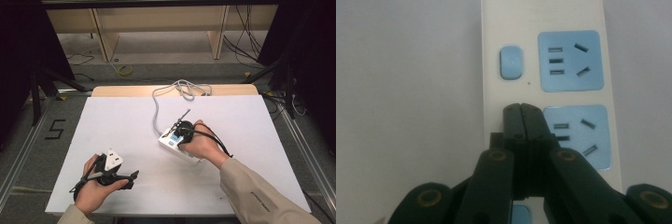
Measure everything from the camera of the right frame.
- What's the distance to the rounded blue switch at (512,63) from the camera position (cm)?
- Maybe 11.6 cm.
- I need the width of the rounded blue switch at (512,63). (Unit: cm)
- Close to 1.2 cm.
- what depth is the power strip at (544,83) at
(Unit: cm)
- It's about 11.5 cm away.
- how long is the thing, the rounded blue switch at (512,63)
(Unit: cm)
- It comes to about 1.9 cm.
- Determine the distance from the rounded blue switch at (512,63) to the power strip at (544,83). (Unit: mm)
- Around 20 mm, point to point.
